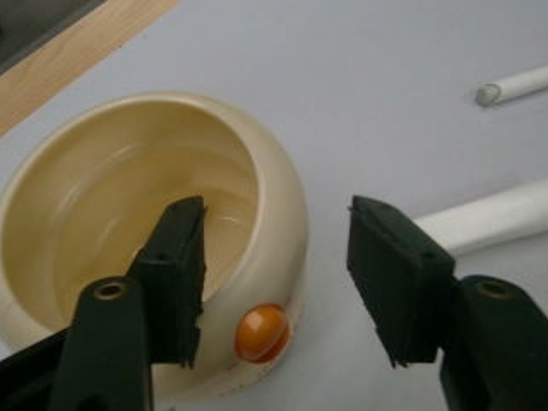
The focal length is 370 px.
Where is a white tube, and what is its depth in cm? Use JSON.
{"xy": [543, 204], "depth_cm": 16.8}
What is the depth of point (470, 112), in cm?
22.3
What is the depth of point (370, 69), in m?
0.250
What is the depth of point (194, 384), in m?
0.085
